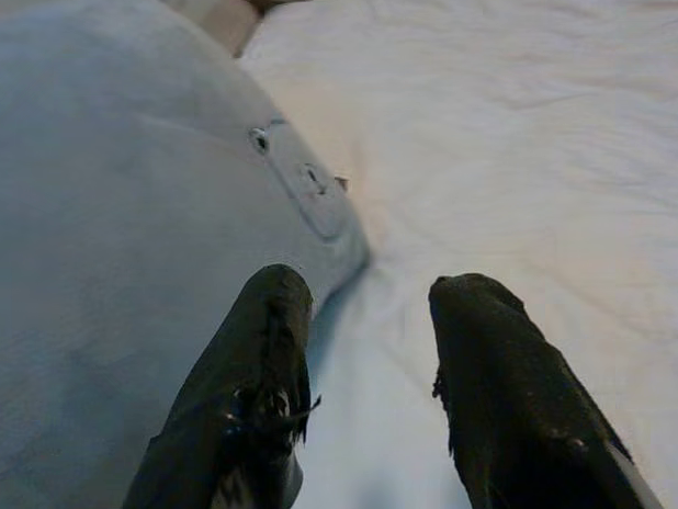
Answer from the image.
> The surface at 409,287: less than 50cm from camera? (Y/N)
Y
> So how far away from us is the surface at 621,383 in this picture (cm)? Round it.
23cm
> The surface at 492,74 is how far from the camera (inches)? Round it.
20in
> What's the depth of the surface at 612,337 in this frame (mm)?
248mm
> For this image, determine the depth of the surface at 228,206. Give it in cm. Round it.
23cm
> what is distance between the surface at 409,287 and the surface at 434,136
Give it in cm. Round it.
20cm
